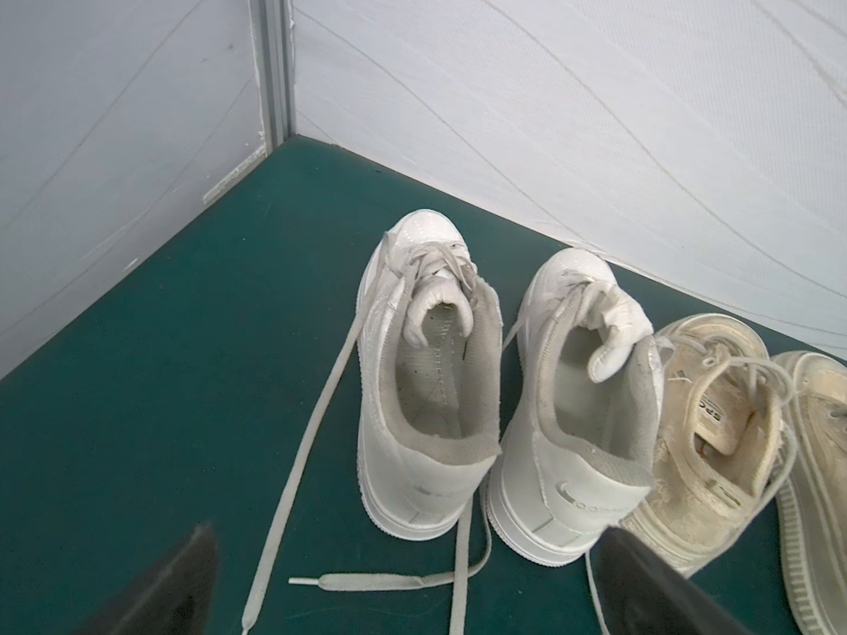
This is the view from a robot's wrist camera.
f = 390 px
How far away does the sneaker at (571, 474) sit from the point where this was shot? No need to be exact. Don't use digits. -> Nineteen centimetres
My fingers vs the sneaker at (571, 474): how far apart, left to right? No need to be exact. Don't use digits. -> Eight centimetres to the right
